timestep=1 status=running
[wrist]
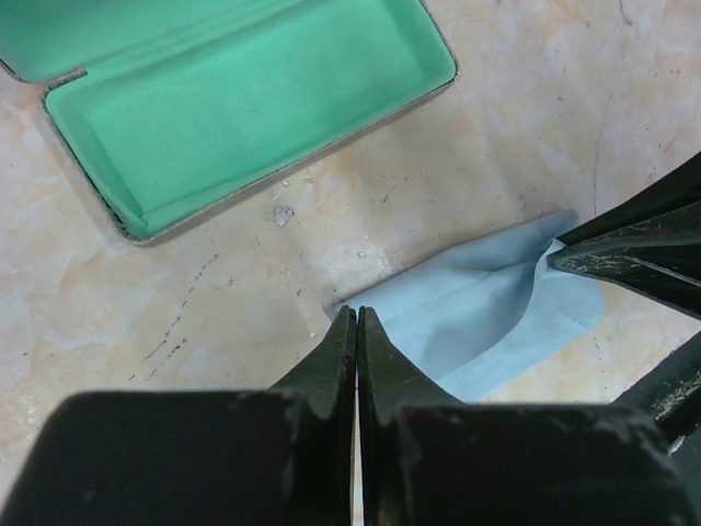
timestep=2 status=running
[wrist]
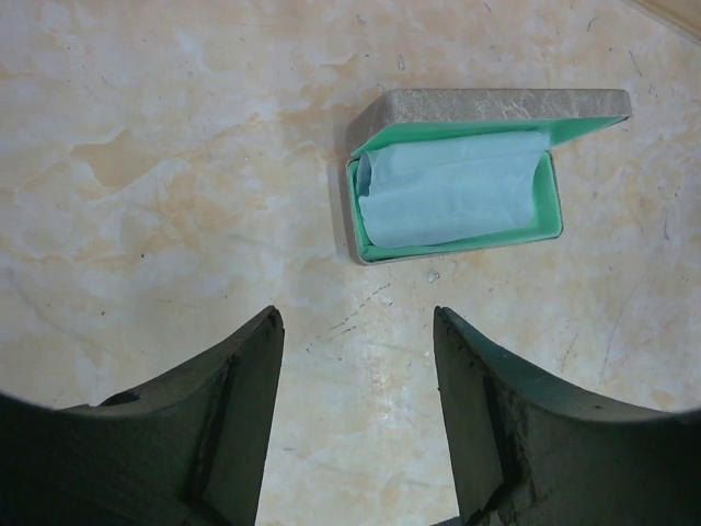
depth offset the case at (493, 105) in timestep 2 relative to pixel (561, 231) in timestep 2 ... -3.8 inches
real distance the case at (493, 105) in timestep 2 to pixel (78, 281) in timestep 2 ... 9.1 inches
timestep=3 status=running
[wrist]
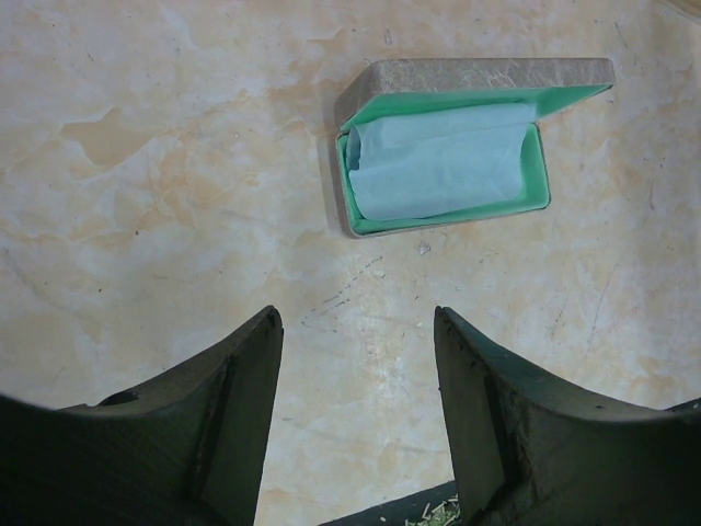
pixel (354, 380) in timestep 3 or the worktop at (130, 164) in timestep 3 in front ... the worktop at (130, 164) in timestep 3
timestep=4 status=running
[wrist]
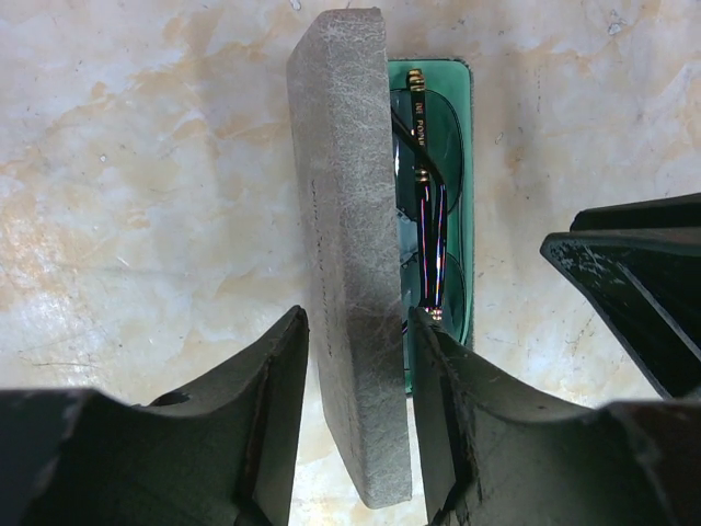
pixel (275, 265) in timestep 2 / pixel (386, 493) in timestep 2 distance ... 6.3 inches
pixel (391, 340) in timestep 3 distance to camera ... 11.2 inches
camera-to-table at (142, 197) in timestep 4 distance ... 7.1 inches
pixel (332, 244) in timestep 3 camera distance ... 10.7 inches
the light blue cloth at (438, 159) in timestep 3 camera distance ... 11.5 inches
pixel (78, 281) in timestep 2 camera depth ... 8.7 inches
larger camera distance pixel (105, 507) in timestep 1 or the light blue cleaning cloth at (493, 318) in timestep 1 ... the light blue cleaning cloth at (493, 318) in timestep 1
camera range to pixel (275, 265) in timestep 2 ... 10.0 inches
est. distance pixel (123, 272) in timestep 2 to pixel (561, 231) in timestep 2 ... 11.2 inches
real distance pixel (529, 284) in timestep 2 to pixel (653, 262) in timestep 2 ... 5.2 inches
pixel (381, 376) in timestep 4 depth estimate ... 5.2 inches
